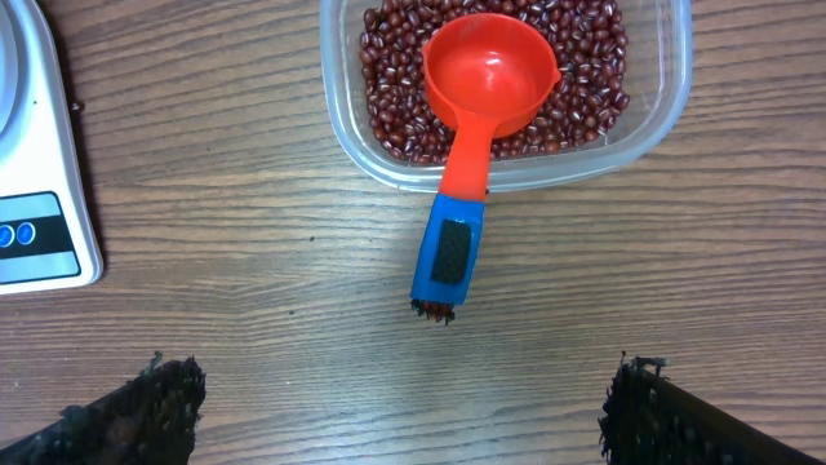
**Question:** which way to nudge the arm for the blue handle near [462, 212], left or right
Reply in plain English.
**Answer:** Right, I think.

**Question:** which way to nudge the arm for the scale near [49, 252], left or right
Reply in plain English.
**Answer:** Left, I think.

**Question:** which way to nudge the arm for the orange scoop, left or right
Reply in plain English.
**Answer:** Right, I think.

